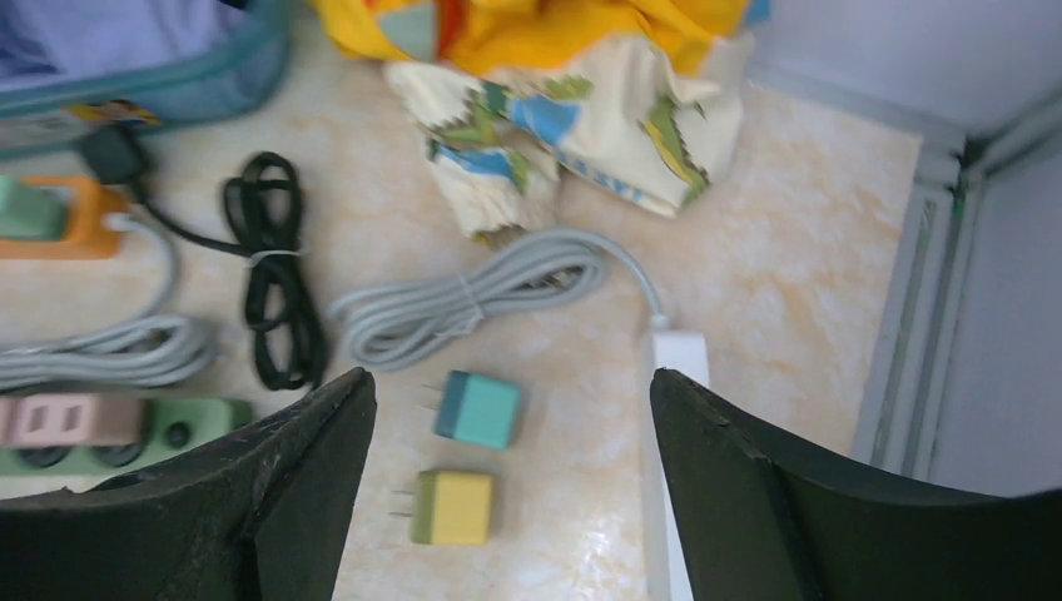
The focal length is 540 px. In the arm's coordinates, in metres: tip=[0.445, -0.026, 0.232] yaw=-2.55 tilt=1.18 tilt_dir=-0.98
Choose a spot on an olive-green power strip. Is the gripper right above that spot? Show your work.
Olive-green power strip: pixel (185, 422)
Going straight down, the gripper lands at: (521, 435)
Error right in the image ≈ -0.203 m
Error up in the image ≈ 0.005 m
Image right, in the arm's axes = (cos(yaw), sin(yaw)) = (cos(-2.55), sin(-2.55)) = (-0.830, -0.558)
Image up, in the arm's axes = (-sin(yaw), cos(yaw)) = (0.558, -0.830)
Move = error right * image right + error up * image up = -0.203 * (-0.830, -0.558) + 0.005 * (0.558, -0.830) = (0.171, 0.109) m
Target = tip + move = (0.445, -0.026) + (0.171, 0.109) = (0.616, 0.083) m
Distance to move = sqrt(0.171^2 + 0.109^2) = 0.203 m
Lined up (within 0.02 m)? 0.203 >= 0.02, so no
